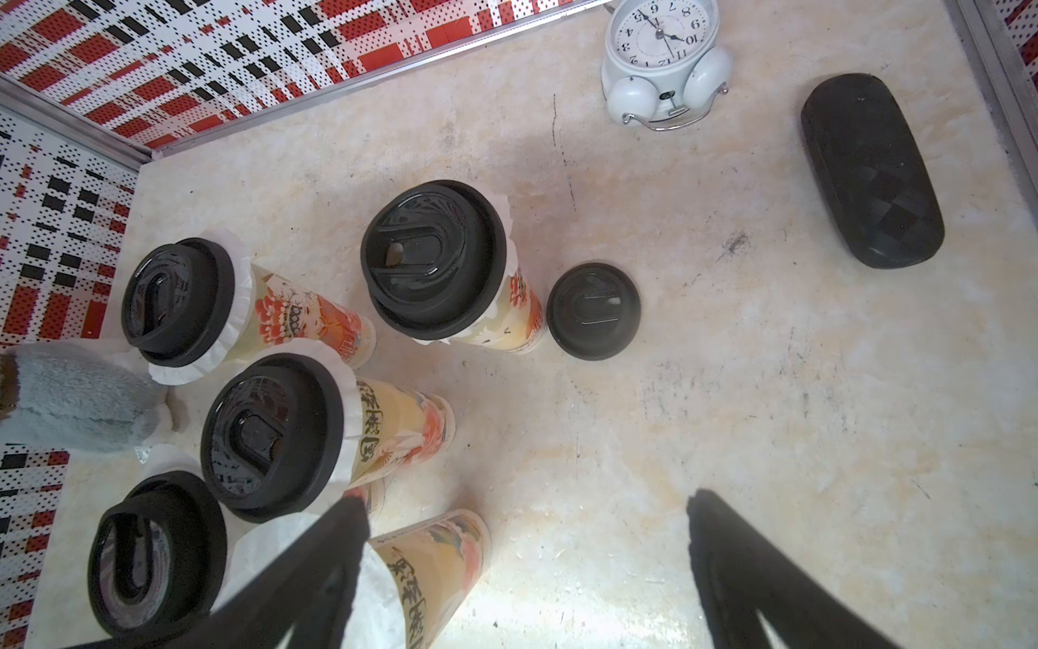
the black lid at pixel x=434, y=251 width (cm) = 8
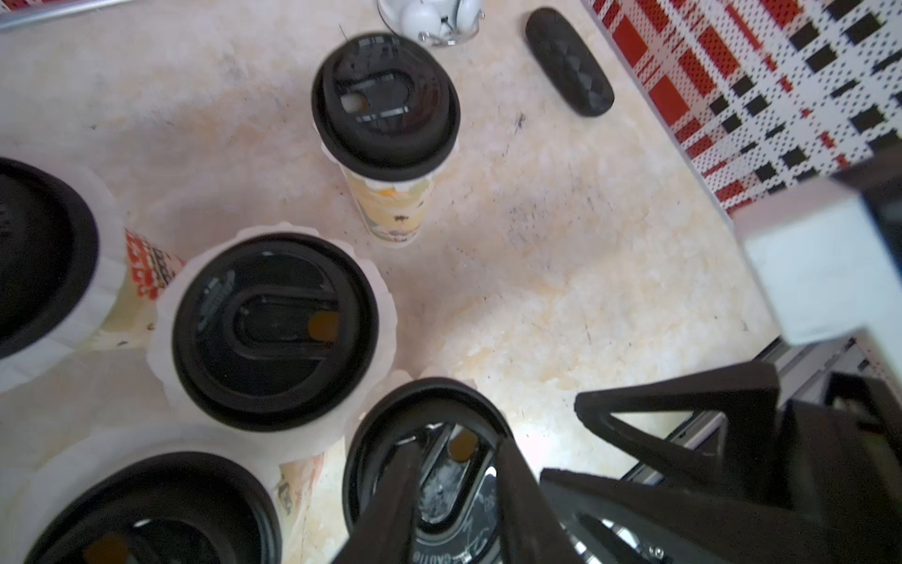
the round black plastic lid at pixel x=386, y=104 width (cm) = 8
